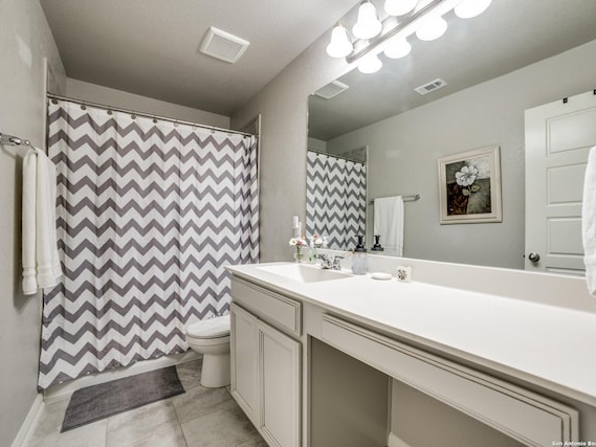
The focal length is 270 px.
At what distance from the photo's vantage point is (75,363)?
1.88 metres

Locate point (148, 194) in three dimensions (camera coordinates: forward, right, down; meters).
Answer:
(2.15, -1.15, -0.23)

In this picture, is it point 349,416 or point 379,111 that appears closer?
point 349,416

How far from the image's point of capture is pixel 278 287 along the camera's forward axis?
114 centimetres

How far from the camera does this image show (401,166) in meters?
1.39

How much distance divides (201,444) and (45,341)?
48.0 inches

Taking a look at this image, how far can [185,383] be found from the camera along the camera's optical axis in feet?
6.46

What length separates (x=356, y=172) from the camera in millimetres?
1633

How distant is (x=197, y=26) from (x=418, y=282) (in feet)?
6.71

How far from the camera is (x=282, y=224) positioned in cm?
222

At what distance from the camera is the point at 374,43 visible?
4.74 feet

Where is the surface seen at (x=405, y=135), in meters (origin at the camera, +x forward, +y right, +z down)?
(1.36, 0.55, -0.44)

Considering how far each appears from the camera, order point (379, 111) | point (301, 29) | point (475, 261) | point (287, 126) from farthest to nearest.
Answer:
point (287, 126)
point (301, 29)
point (379, 111)
point (475, 261)

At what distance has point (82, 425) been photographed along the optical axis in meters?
1.57

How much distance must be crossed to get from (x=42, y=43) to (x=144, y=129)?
26.4 inches

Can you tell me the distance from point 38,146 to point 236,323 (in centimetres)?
160

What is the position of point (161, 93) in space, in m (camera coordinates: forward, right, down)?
(2.70, -1.31, -1.26)

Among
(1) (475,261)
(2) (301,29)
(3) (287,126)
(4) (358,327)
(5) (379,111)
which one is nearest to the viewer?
(4) (358,327)

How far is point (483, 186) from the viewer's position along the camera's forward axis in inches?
42.5

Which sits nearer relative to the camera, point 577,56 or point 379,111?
point 577,56

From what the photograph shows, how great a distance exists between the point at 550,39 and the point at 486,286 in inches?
34.9

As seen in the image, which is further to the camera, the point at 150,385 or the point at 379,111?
the point at 150,385

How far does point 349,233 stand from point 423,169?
22.6 inches
